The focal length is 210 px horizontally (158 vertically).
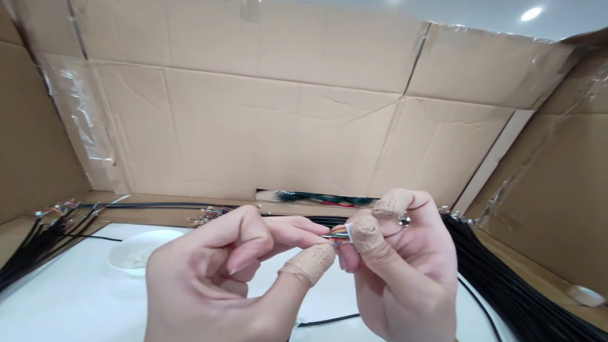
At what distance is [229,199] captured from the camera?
2.182 feet

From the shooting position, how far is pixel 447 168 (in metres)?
0.645

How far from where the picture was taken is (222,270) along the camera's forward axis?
10.5 cm

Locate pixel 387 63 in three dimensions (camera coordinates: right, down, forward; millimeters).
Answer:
(191, -322, 510)

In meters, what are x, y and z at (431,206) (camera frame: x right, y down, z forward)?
(0.080, 0.030, 0.129)

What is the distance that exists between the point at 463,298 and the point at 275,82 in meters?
0.710

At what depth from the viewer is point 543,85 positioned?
553mm

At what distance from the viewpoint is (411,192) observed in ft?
0.420

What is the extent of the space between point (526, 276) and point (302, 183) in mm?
604

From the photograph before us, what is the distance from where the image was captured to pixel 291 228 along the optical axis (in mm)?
113

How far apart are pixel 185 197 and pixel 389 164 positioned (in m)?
0.638

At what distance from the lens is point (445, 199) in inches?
27.56

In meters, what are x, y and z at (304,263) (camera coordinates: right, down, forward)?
(0.000, 0.060, 0.096)

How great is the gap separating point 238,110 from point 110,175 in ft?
1.456

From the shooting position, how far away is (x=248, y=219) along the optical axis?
0.312ft

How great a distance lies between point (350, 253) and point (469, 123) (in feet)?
2.226

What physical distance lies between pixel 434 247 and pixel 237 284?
0.371 ft

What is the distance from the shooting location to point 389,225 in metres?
0.127
